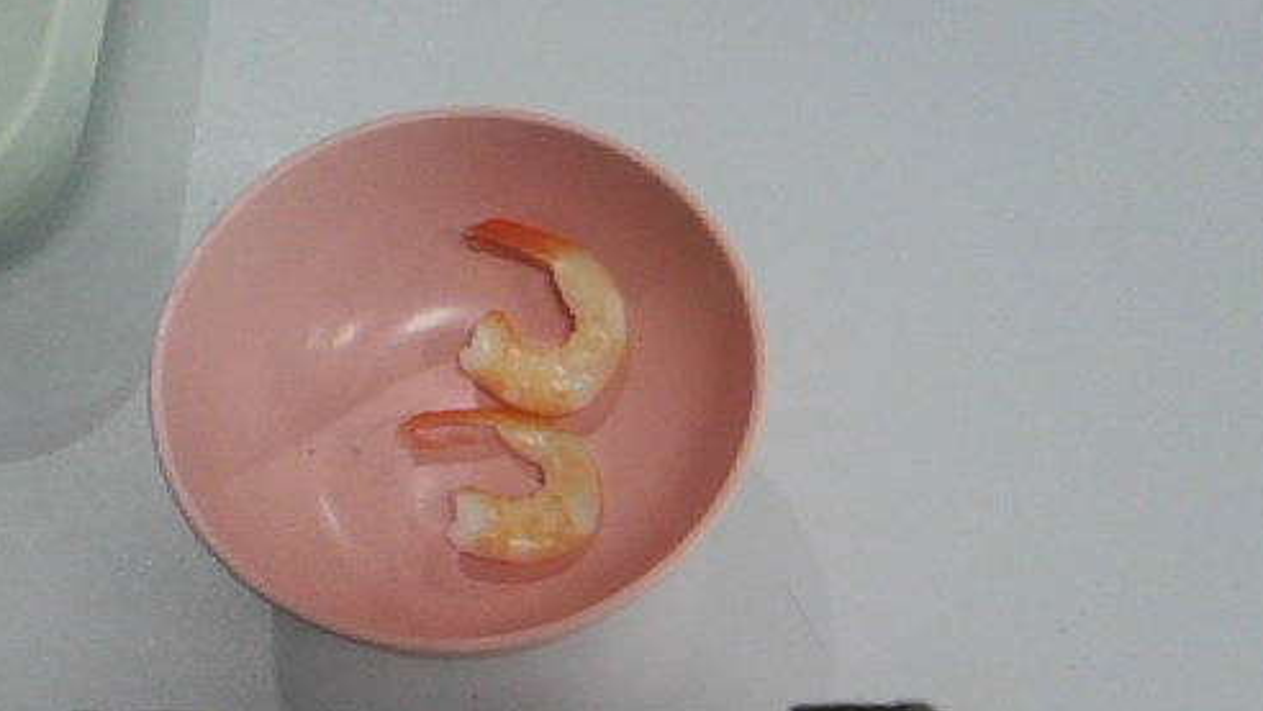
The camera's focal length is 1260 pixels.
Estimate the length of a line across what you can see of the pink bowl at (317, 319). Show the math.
True size ≈ 13.2 cm
Edges: (152, 382), (763, 382)
Size in pixels = 763 − 152 = 611 px
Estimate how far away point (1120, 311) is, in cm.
33.9
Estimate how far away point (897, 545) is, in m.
0.315
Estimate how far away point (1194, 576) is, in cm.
30.7
